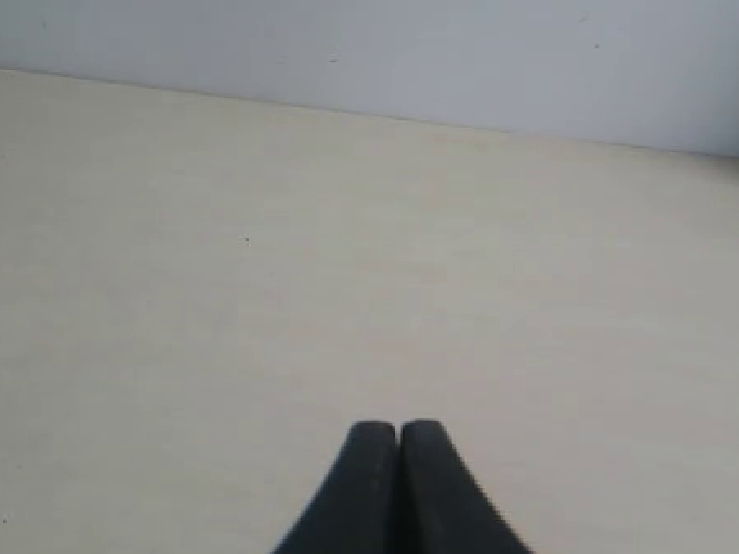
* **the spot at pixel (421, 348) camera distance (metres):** 0.42
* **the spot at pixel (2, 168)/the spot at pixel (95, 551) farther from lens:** spot at pixel (2, 168)
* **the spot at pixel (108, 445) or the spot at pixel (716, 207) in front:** spot at pixel (108, 445)
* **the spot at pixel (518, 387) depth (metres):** 0.40
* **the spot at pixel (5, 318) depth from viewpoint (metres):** 0.42
